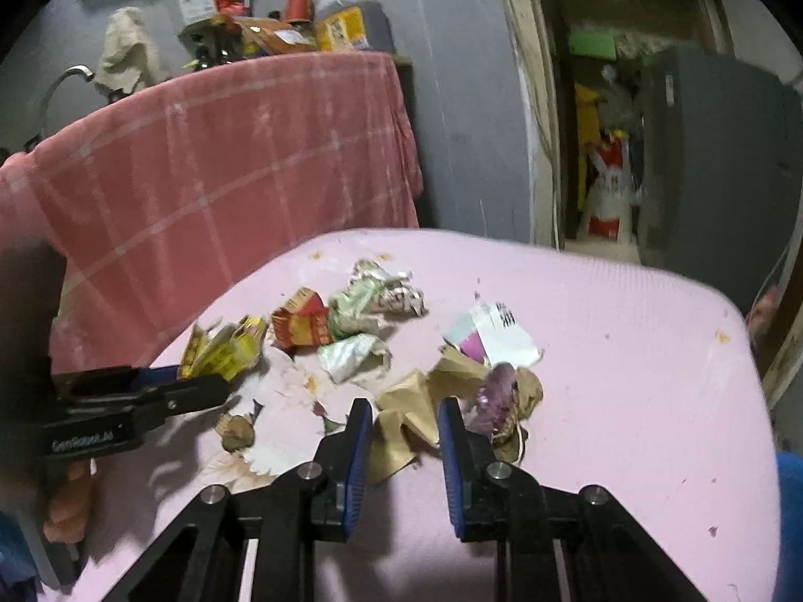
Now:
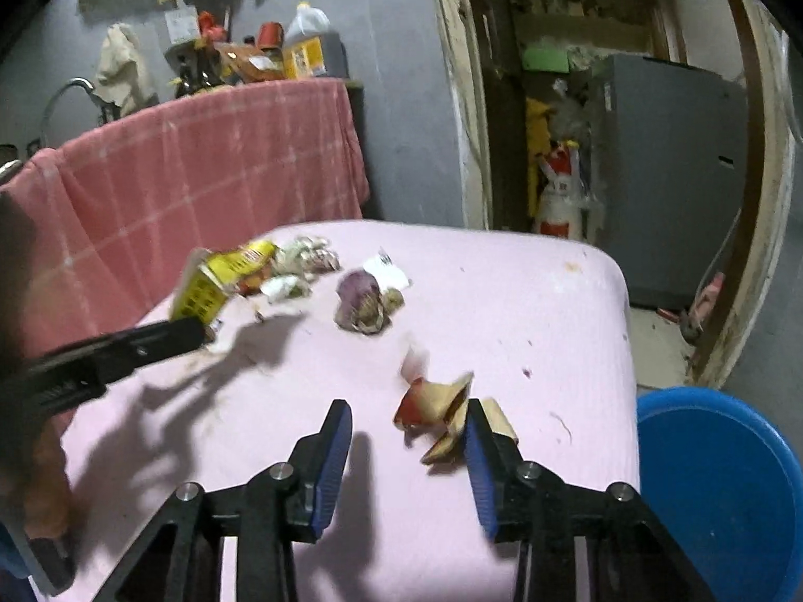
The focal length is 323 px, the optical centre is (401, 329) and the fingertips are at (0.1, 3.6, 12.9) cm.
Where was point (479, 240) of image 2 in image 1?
[603, 278]
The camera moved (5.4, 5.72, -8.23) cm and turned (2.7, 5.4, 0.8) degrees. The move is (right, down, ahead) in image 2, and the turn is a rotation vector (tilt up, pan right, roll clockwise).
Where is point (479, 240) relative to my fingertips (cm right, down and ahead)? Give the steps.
Same point in image 1: (603, 278)
Lens distortion: too large to triangulate
Depth: about 30.3 cm
Right of the camera: about 7.6 cm
Down from the camera: about -8.7 cm
From the fingertips = (right, down, depth) - fingertips = (7.6, -8.7, 30.3) - (0.1, 3.6, 12.9) = (7.5, -12.3, 17.4) cm
If I closed now, would that point be between the fingertips? no
